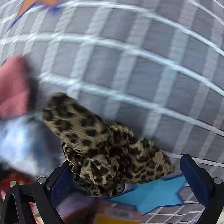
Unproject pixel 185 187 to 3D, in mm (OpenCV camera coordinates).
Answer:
(93, 99, 115)

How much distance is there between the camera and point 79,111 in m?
0.080

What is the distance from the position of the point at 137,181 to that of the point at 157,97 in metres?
0.081

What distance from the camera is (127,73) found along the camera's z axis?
92 millimetres

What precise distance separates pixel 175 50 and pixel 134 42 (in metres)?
0.035

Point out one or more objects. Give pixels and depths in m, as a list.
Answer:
- rug [168, 74]: 0.087 m

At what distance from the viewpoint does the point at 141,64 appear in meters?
0.088

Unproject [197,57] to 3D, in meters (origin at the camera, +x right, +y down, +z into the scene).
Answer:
(0.072, -0.050, 0.079)

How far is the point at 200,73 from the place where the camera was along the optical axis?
8.2 cm

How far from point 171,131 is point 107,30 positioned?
0.342ft

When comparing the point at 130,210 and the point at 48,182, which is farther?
the point at 130,210

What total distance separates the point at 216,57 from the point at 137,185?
0.532 feet

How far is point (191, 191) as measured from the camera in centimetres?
11.5

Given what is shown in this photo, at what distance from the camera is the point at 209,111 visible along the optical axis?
8.8 cm

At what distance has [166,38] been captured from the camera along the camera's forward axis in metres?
0.079

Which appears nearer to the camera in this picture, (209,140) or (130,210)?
(209,140)

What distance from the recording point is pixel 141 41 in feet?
0.274
